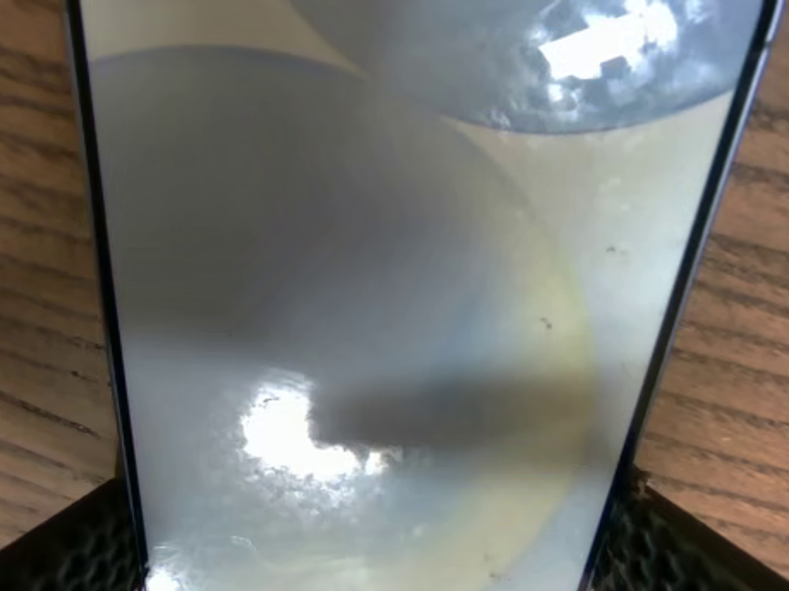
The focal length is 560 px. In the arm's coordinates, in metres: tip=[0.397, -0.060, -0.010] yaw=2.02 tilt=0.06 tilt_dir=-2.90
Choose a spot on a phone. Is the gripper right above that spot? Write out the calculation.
Phone: pixel (363, 258)
Going straight down, the gripper lands at: (341, 507)
Gap right in the image ≈ 0.002 m
Gap up in the image ≈ 0.048 m
Image right, in the arm's axes = (cos(yaw), sin(yaw)) = (cos(2.02), sin(2.02)) = (-0.434, 0.901)
Image up, in the arm's axes = (-sin(yaw), cos(yaw)) = (-0.901, -0.434)
Move = gap right · image right + gap up · image up = 0.002 · (-0.434, 0.901) + 0.048 · (-0.901, -0.434) = (-0.044, -0.019) m
New position = tip + move = (0.397, -0.060) + (-0.044, -0.019) = (0.353, -0.079) m
Distance to move = √((-0.044)² + (-0.019)²) = 0.048 m
Lined up (within 0.02 m)? 0.048 ≥ 0.02, so no
